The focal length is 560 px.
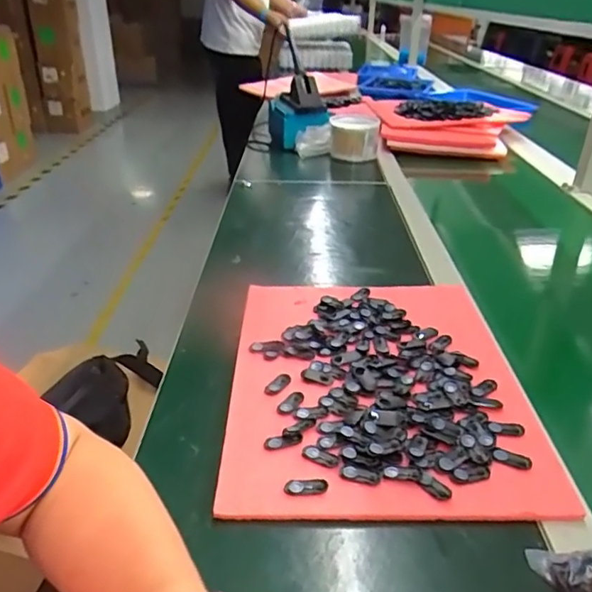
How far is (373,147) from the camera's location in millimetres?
1240

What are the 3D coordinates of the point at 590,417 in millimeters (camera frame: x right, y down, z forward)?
(789, 325, 1458)

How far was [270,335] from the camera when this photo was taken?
0.580 m

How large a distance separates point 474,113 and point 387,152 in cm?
30.3

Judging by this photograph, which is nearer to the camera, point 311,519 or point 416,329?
point 311,519

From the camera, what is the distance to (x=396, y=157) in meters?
1.240

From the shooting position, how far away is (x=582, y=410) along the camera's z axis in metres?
1.474

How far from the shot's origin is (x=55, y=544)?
324 mm

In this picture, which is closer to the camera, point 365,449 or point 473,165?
point 365,449

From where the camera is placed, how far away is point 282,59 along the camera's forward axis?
8.362 feet

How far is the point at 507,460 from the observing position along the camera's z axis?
0.425 m

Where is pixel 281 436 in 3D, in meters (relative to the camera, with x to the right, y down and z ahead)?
(-0.012, 0.114, 0.452)

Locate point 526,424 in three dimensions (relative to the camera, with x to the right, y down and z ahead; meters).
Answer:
(0.192, 0.107, 0.455)

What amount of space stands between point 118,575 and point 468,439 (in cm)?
27.7

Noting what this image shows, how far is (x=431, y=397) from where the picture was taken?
491 millimetres

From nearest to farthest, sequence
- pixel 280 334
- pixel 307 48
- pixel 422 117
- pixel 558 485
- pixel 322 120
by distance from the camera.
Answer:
pixel 558 485 → pixel 280 334 → pixel 322 120 → pixel 422 117 → pixel 307 48

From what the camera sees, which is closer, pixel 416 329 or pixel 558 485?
pixel 558 485

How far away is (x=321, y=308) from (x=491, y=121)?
97.8cm

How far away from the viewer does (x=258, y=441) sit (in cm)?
44.9

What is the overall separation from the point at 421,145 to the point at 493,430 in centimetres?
93.5

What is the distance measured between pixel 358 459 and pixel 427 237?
517 mm

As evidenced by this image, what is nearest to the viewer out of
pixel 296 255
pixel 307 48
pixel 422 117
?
pixel 296 255

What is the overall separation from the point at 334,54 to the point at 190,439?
2381 mm
